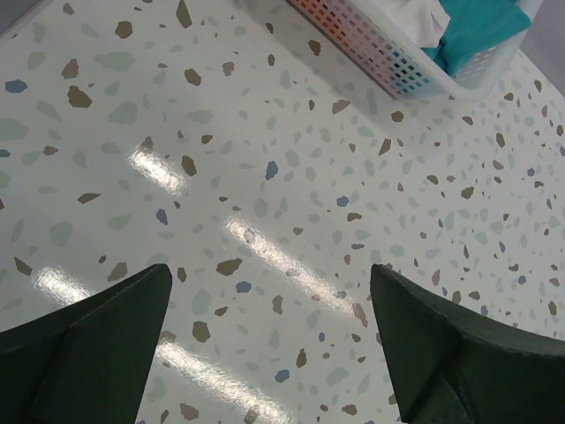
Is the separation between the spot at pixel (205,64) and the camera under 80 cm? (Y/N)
Y

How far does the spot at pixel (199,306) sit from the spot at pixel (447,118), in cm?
The distance is about 38.6 cm.

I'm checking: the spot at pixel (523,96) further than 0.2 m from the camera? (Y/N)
Y

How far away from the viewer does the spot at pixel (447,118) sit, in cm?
About 45.3 cm.

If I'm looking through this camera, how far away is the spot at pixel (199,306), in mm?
The depth is 329 mm.

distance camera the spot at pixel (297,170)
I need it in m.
Depth: 0.375 m.

